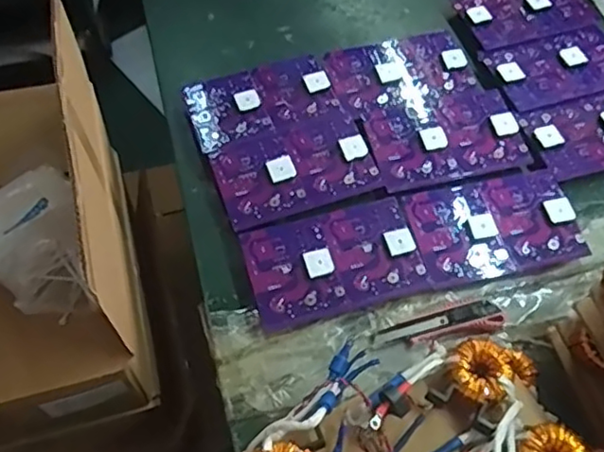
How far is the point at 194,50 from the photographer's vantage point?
94.8 centimetres

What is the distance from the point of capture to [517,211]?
0.752 m

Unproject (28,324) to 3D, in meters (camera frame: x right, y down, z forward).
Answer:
(-0.293, 0.106, 0.657)

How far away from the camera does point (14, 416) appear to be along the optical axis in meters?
0.669

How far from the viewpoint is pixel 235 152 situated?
0.805m

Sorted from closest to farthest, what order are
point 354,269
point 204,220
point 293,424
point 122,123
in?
point 293,424
point 354,269
point 204,220
point 122,123

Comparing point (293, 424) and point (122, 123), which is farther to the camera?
point (122, 123)

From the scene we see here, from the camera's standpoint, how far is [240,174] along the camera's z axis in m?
0.783

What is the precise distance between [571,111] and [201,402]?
0.668 metres

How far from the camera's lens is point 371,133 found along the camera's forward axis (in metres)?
0.813

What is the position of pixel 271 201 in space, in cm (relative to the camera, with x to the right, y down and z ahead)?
(-3.8, -3.0, 76.1)

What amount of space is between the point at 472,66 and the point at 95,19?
128.3 centimetres

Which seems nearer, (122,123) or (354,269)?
(354,269)

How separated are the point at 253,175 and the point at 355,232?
0.498ft

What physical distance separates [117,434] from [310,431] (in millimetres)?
465

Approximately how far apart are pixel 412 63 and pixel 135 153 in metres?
1.438

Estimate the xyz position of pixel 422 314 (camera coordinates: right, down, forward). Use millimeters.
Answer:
(140, 103, 710)

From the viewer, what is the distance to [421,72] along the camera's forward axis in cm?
86.7

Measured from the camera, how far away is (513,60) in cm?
88.7

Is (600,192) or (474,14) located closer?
(600,192)

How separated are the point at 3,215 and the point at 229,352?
0.300m

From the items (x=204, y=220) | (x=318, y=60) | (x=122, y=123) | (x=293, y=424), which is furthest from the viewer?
(x=122, y=123)

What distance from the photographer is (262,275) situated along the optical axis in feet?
2.327
